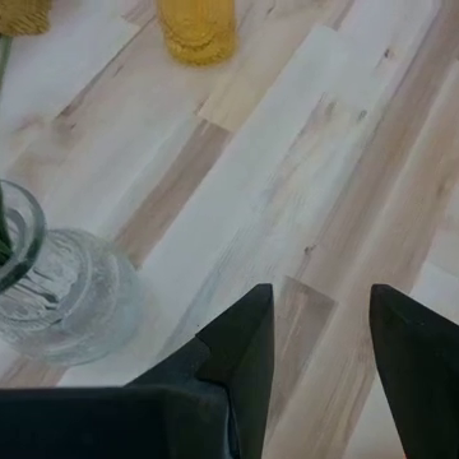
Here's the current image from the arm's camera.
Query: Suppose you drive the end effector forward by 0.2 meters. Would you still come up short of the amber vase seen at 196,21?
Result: Yes
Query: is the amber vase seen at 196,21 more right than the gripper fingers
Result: No
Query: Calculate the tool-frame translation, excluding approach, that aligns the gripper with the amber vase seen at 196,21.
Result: Left by 0.080 meters, then up by 0.102 meters
